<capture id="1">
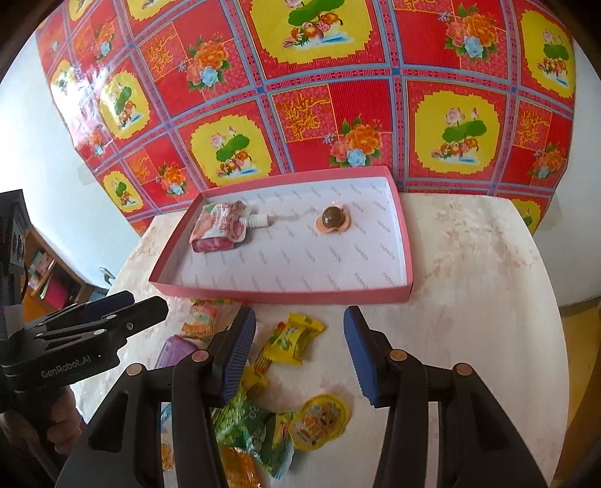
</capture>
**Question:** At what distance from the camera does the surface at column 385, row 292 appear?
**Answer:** Roughly 16.8 cm.

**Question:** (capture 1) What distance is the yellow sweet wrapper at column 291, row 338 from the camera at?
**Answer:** 16.9 cm from the camera.

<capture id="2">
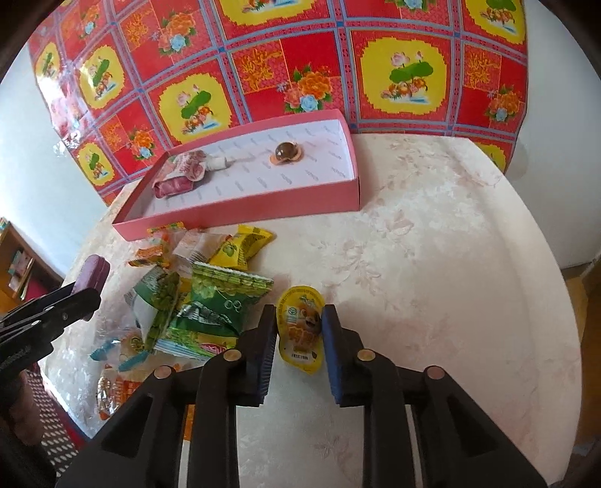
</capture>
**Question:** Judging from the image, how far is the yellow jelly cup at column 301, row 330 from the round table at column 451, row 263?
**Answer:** It's about 11.2 cm.

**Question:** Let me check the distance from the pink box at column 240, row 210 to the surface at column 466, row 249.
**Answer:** Best guess: 18.2 cm.

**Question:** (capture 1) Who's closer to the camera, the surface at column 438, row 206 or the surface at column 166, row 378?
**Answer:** Closer: the surface at column 166, row 378

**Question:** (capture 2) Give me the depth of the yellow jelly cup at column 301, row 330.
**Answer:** I'd say 11.0 cm.

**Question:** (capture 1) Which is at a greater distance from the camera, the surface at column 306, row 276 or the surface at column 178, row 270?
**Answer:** The surface at column 178, row 270 is the more distant one.

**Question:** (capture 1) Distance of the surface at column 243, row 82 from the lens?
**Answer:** Close to 20.3 cm.

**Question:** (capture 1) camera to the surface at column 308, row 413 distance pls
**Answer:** Looks like 12.5 cm.

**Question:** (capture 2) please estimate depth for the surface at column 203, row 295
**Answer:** 12.1 cm or so.

